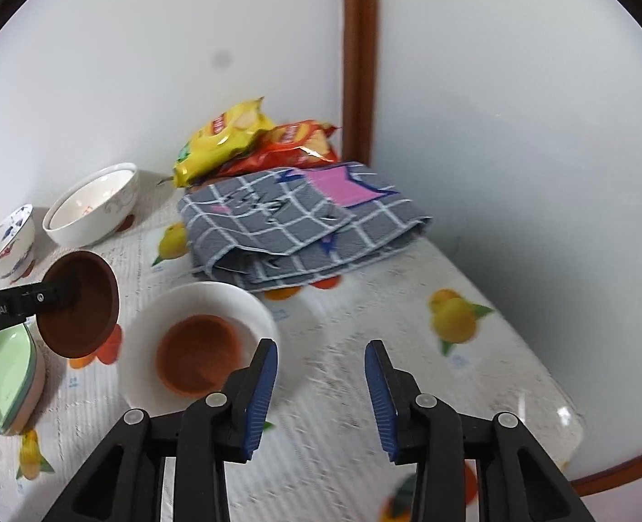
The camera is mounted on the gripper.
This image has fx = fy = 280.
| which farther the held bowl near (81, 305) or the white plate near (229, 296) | white plate |
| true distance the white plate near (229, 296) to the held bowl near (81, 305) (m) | 0.12 |
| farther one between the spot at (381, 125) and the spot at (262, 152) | spot at (381, 125) |
